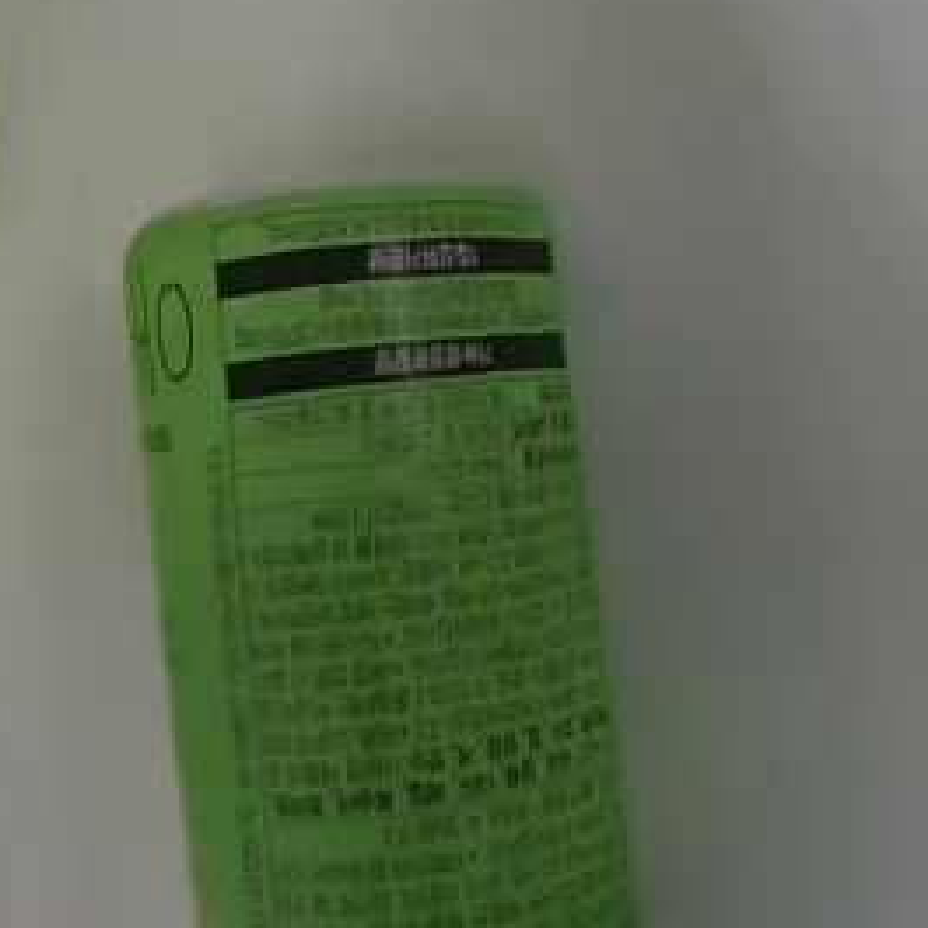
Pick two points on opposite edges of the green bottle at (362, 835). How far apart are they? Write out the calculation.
Actual size: about 5.6 cm
Edges: (192, 856), (620, 805)
Size in the image = sqrt((620 - 192)^2 + (856 - 805)^2) = 431 px
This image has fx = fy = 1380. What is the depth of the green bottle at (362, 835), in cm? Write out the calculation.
Depth = focal length * actual size / size in the image = 1380 * 5.6 / 431 = 17.9 cm
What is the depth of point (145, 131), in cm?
25.5
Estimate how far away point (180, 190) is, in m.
0.252
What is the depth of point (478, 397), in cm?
17.5
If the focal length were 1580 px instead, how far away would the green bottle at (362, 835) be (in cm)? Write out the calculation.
Depth = focal length * actual size / size in the image = 1580 * 5.6 / 431 = 20.5 cm
